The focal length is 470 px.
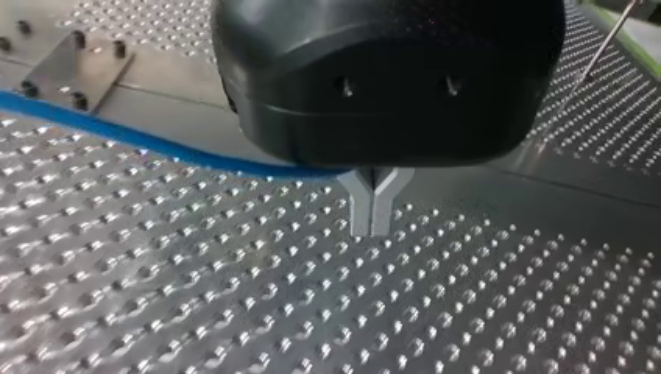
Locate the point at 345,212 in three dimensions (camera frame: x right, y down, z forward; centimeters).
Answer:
(0.6, 0.7, 30.9)

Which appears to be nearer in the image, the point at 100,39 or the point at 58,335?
the point at 58,335

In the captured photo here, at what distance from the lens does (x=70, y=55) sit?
347 millimetres

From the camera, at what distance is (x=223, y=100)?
0.365 meters

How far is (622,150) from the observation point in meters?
0.494

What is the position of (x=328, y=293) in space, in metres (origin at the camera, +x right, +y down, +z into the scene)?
(-0.004, 0.050, 0.257)

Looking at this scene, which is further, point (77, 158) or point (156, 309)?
point (77, 158)

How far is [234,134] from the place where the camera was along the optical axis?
338 millimetres

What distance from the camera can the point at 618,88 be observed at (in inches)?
24.88

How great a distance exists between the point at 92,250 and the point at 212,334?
76 mm

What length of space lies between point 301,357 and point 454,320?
93 mm

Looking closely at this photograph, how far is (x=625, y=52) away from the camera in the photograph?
2.530 ft

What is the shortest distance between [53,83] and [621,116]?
58.1cm

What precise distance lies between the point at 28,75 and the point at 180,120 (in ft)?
0.329

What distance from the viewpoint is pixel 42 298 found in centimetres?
21.3

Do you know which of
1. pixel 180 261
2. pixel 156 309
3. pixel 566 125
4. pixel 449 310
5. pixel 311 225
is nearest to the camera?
pixel 156 309

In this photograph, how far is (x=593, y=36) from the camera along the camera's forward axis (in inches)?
30.94

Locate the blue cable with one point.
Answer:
(156, 144)
